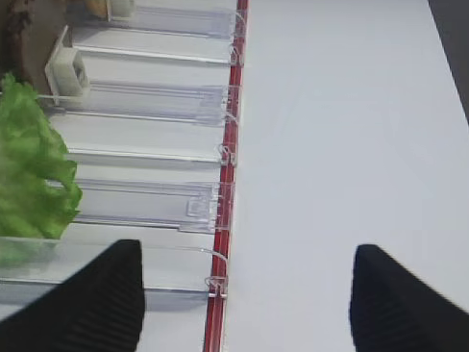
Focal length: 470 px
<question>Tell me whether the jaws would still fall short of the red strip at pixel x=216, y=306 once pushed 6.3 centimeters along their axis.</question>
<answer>yes</answer>
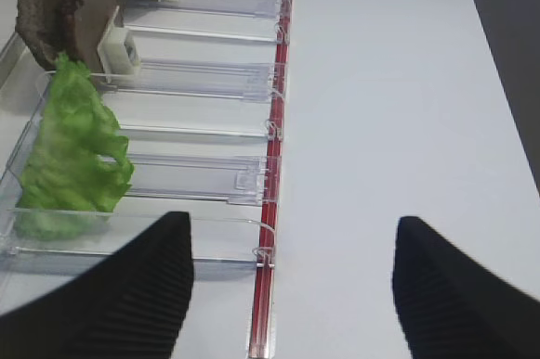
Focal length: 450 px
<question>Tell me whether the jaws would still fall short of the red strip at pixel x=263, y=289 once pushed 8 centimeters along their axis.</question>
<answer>yes</answer>
